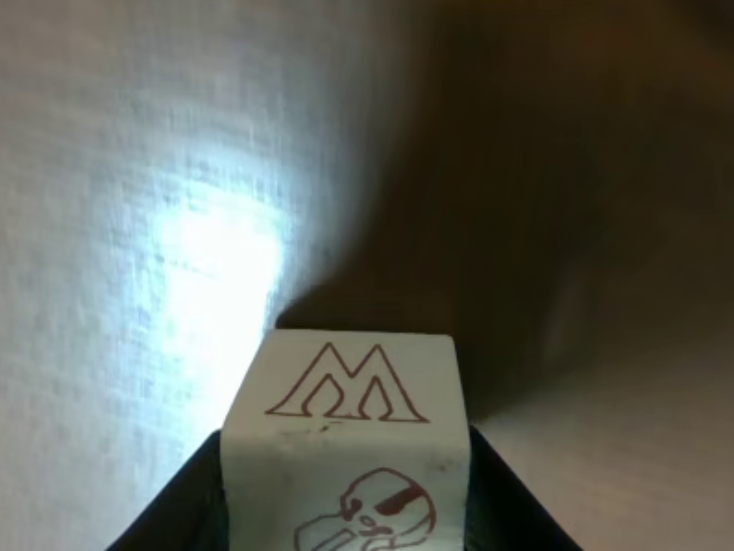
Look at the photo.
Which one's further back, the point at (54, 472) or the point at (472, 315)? the point at (54, 472)
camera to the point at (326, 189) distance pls 90 mm
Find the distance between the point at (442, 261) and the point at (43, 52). 67 mm
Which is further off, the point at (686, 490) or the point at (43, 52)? the point at (686, 490)
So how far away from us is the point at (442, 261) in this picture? 93 mm
